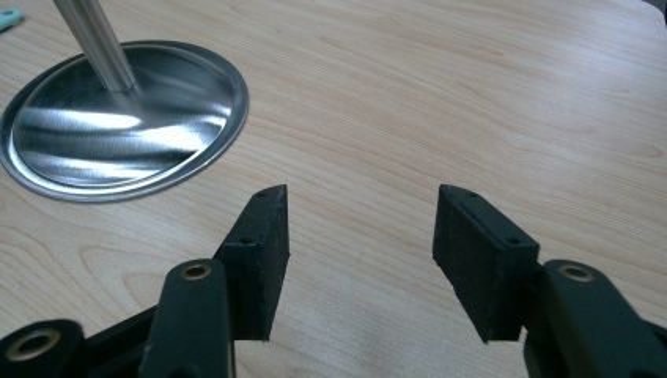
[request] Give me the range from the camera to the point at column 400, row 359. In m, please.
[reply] It's about 0.144 m away.
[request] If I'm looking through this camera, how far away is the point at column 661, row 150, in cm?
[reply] I'd estimate 22.7 cm.
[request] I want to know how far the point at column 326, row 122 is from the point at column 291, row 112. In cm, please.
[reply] About 2.4 cm, straight-line.
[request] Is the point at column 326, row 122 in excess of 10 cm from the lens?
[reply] yep
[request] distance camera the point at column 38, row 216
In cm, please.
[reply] I'd say 17.3 cm.
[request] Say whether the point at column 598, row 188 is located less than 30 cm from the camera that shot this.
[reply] yep
